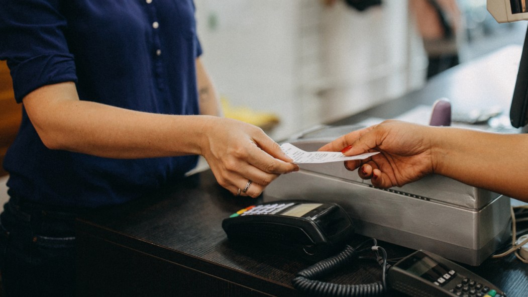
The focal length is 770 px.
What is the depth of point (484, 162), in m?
1.079
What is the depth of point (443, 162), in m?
1.100
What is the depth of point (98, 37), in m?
1.260
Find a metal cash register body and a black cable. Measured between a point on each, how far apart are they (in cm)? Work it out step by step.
Metal cash register body: at (405, 206), depth ≈ 112.7 cm
Black cable: at (337, 263), depth ≈ 107.2 cm
Offset across the image ≈ 12.9 cm
Depth offset = 112.7 − 107.2 = 5.5 cm
Distance = √(offset across the image² + depth offset²) = √(12.9² + 5.5²) = 14.0 cm
